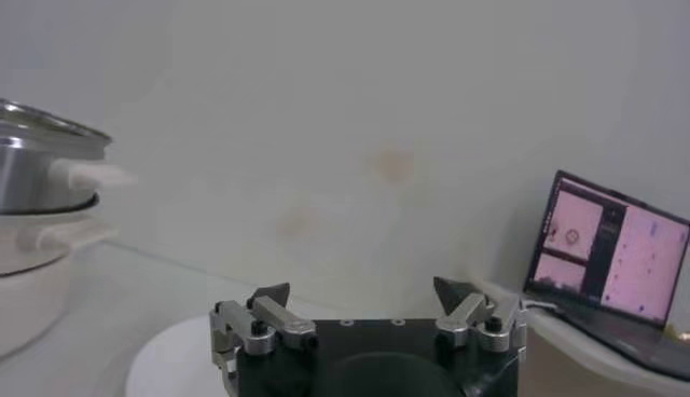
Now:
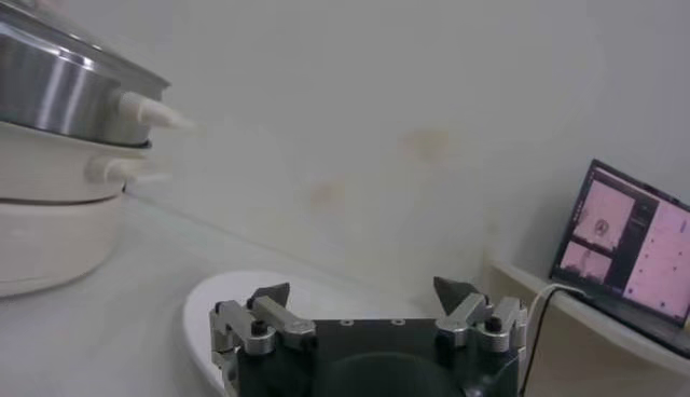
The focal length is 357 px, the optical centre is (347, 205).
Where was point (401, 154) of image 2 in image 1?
[368, 179]
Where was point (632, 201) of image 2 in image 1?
[600, 208]
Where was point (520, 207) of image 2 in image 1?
[492, 222]
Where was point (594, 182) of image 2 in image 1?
[561, 193]
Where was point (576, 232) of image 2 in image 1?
[547, 244]
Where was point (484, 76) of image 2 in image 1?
[444, 96]
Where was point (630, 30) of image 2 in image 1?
[582, 42]
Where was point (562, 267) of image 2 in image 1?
[536, 280]
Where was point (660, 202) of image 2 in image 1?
[628, 206]
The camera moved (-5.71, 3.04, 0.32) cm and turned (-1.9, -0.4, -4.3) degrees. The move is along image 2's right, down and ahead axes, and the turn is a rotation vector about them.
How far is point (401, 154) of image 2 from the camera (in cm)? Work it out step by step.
Same point in image 1: (368, 179)
Lens distortion: small
Corrected for the turn = (368, 179) rotated by (1.9, 0.4, 4.3) degrees = (373, 169)
Shift in x = 373 - 401 = -28 px
Pixels from centre = 373 - 347 = 26 px
Depth = (focal length * move right - pixels from centre * move ahead) / shift = (357 * (-5.71) - 26 * 0.32) / (-28) = (-2038.47 - 8.32) / (-28) = -2046.79 / (-28) = 73.1 cm
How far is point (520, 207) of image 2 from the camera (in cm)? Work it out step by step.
Same point in image 1: (492, 222)
Lens distortion: small
Corrected for the turn = (492, 222) rotated by (1.9, 0.4, 4.3) degrees = (493, 221)
Shift in x = 493 - 520 = -27 px
Pixels from centre = 493 - 347 = 146 px
Depth = (focal length * move right - pixels from centre * move ahead) / shift = (357 * (-5.71) - 146 * 0.32) / (-27) = (-2038.47 - 46.72) / (-27) = -2085.19 / (-27) = 77.2 cm
